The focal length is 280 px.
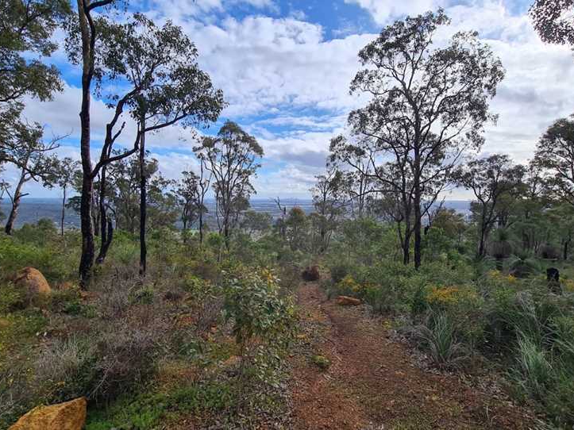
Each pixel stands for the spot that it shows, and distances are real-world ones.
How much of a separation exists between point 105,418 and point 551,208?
107 ft

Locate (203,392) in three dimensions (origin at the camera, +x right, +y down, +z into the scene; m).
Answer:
(-0.96, 2.04, 3.24)

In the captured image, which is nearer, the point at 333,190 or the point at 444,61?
the point at 444,61

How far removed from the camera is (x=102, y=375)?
296 centimetres

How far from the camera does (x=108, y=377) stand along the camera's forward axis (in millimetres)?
2964

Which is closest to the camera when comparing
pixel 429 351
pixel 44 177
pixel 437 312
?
pixel 429 351

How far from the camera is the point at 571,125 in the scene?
675 inches

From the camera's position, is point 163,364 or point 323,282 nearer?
point 163,364

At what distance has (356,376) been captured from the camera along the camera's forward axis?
160 inches

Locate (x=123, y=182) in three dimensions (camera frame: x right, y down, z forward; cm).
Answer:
(-1098, -220, 1871)

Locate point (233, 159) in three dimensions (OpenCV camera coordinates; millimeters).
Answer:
(-3987, -4042, 20688)

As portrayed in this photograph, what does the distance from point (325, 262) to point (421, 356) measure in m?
9.65

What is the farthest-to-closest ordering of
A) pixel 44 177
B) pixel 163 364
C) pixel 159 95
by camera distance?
1. pixel 44 177
2. pixel 159 95
3. pixel 163 364

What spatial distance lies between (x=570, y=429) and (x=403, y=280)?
5.04 metres

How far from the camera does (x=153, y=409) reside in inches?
115

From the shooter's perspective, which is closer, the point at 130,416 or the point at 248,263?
the point at 130,416

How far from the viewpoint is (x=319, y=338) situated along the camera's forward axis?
217 inches

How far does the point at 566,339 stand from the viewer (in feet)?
12.6

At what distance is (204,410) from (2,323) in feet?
9.67

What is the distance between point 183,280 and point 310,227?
18663mm

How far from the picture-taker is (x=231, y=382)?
3.46 meters

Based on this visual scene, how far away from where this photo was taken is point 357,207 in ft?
86.7

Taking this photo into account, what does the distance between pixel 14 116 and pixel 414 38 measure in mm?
13698
